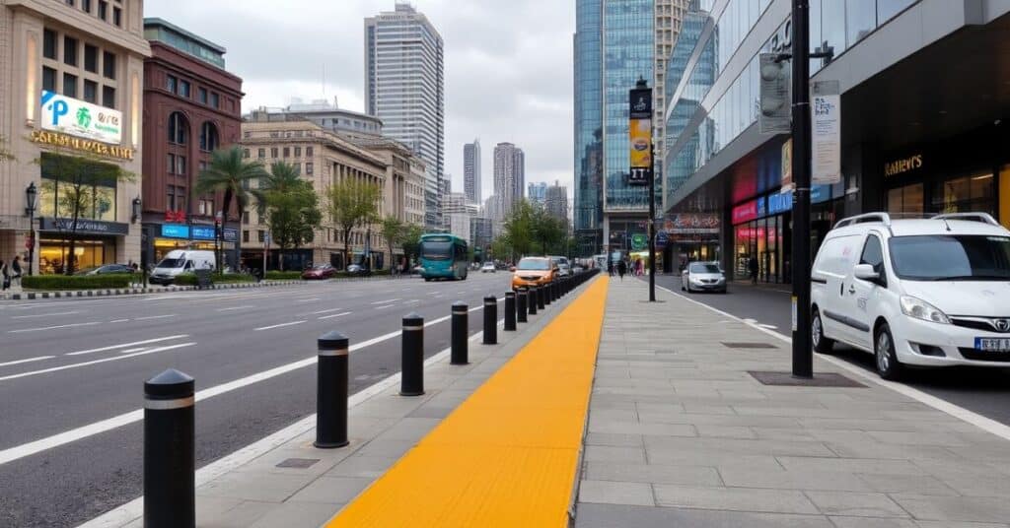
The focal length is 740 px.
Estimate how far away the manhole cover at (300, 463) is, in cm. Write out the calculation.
Edges: (278, 463), (315, 463)
Actual size: about 26.2 cm
Size in pixels = 315 - 278 = 37 px
Depth = focal length * actual size / size in pixels = 740 * 26.2 / 37 = 524.0 cm
